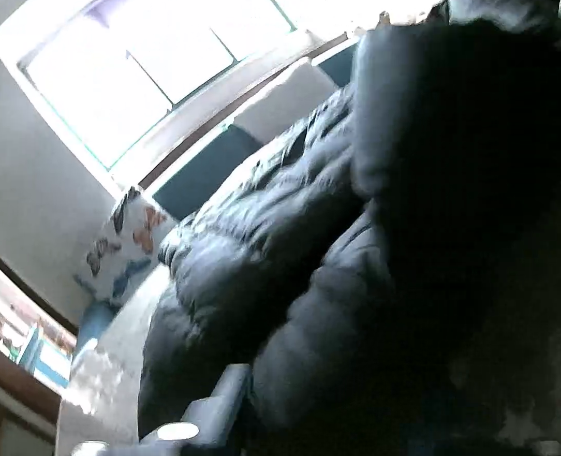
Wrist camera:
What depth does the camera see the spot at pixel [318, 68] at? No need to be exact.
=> The image puts the spot at pixel [318, 68] at a depth of 178 centimeters.
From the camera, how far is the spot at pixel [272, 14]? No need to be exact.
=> Looking through the camera, the spot at pixel [272, 14] is about 242 centimeters away.
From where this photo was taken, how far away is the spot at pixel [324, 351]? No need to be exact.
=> Measured from the camera, the spot at pixel [324, 351] is 9 centimeters away.
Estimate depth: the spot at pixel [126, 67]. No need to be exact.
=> The spot at pixel [126, 67] has a depth from the camera of 209 centimeters.
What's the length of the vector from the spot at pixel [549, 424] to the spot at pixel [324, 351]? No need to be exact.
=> The real-world distance between the spot at pixel [549, 424] and the spot at pixel [324, 351] is approximately 8 centimeters.
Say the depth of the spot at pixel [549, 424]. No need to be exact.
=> In this image, the depth of the spot at pixel [549, 424] is roughly 6 centimeters.
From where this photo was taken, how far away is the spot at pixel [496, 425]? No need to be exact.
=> The spot at pixel [496, 425] is at a depth of 8 centimeters.
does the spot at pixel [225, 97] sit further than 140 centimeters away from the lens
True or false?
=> True.
